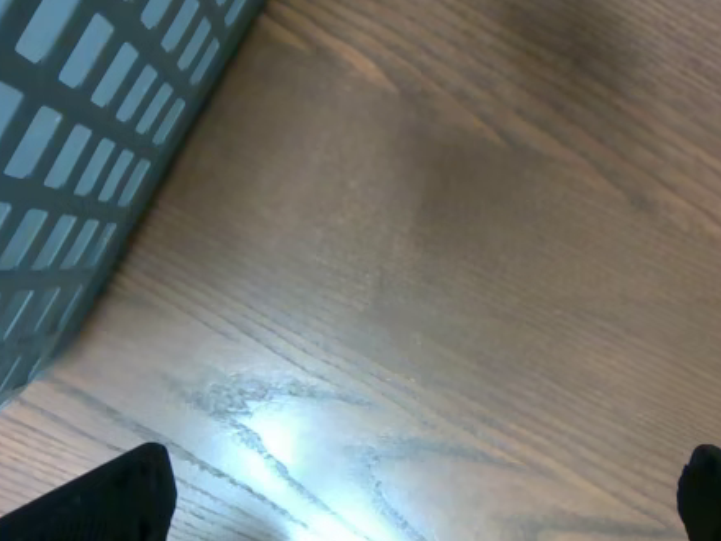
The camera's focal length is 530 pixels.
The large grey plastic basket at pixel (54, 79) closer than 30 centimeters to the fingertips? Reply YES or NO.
YES
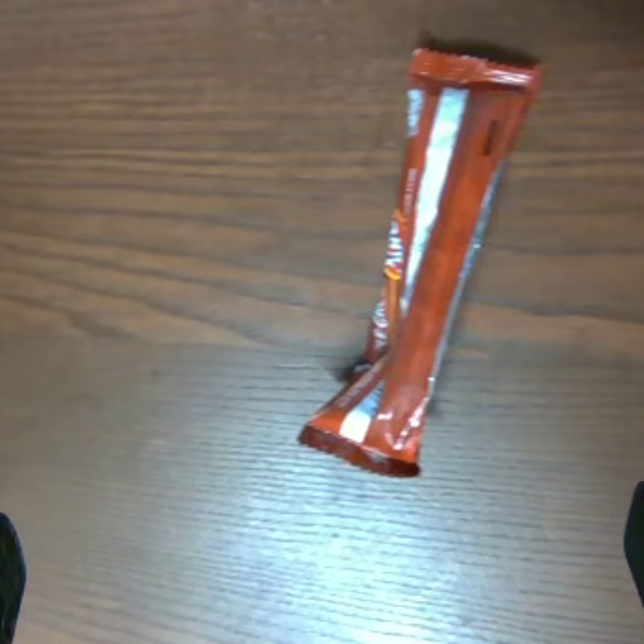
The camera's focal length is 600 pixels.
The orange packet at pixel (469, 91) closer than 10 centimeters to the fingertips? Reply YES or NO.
NO
